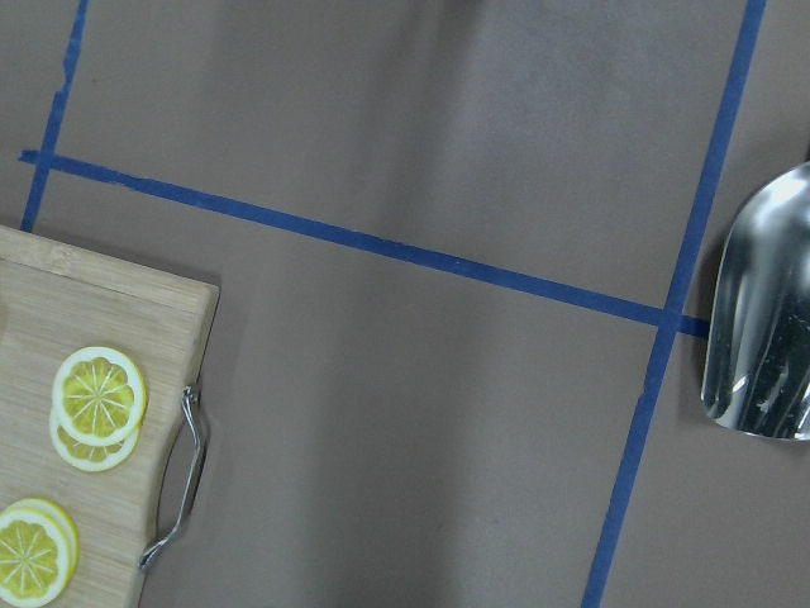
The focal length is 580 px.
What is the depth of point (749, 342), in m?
0.31
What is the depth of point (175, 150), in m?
0.37
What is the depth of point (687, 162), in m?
0.33
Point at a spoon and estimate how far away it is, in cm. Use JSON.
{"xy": [754, 393], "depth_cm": 30.9}
